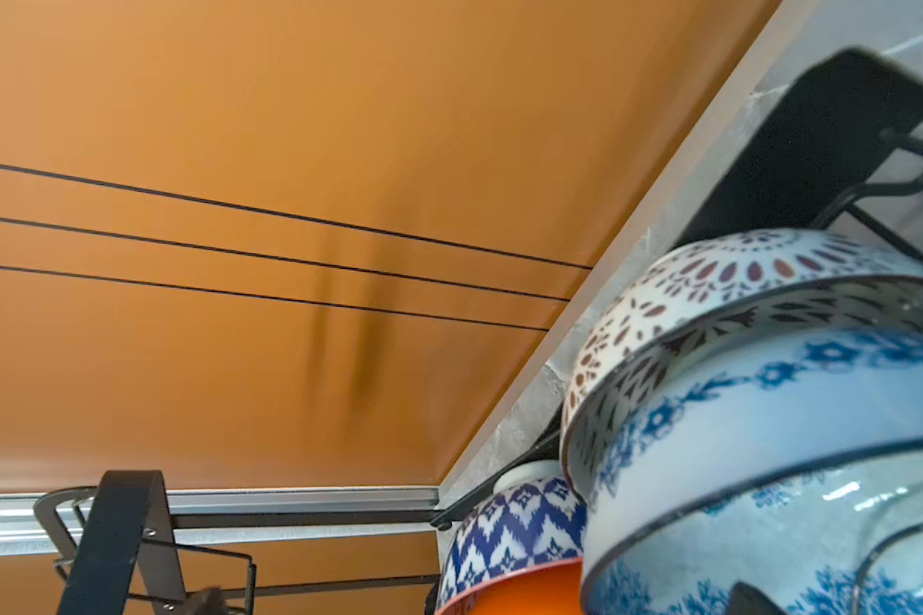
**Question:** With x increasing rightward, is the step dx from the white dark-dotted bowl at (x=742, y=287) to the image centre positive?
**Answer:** no

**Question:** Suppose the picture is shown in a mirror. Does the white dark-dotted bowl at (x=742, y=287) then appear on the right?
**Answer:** no

